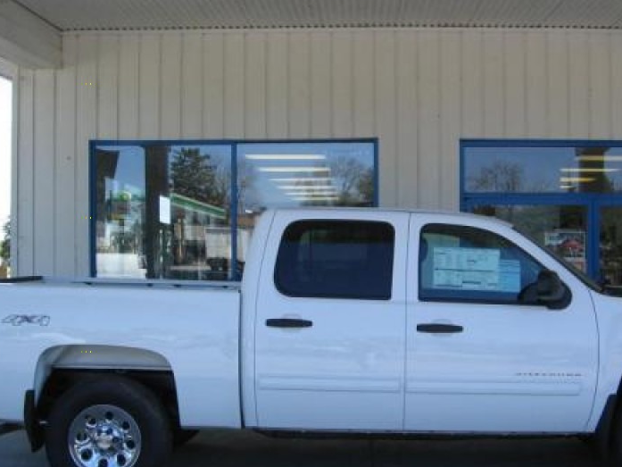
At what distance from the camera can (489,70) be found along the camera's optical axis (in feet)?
32.3

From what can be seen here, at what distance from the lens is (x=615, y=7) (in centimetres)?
906

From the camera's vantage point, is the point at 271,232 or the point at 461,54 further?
the point at 461,54

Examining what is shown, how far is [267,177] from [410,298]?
4.86 meters

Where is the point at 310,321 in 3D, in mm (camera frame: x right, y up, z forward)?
(-5, -603, 5696)

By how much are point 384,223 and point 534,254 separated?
3.60 feet

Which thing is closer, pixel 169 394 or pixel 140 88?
pixel 169 394

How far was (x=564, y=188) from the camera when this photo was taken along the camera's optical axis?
9.85 meters

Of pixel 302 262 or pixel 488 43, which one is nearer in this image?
pixel 302 262

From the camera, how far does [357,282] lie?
229 inches

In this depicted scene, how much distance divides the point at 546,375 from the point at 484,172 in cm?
467

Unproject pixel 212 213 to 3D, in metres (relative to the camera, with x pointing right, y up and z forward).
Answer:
(-1.21, 0.24, 10.32)

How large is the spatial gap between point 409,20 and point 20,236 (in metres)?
5.40

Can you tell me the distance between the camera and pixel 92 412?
5.88 m

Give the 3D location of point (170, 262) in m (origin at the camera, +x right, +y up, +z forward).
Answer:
(-1.75, -0.36, 10.39)

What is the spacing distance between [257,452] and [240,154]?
4106 millimetres

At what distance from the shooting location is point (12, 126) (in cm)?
1053

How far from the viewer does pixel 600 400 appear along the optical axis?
220 inches

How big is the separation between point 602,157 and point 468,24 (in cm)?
228

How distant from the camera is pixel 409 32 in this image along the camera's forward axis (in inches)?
390

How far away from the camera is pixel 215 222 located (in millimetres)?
10318
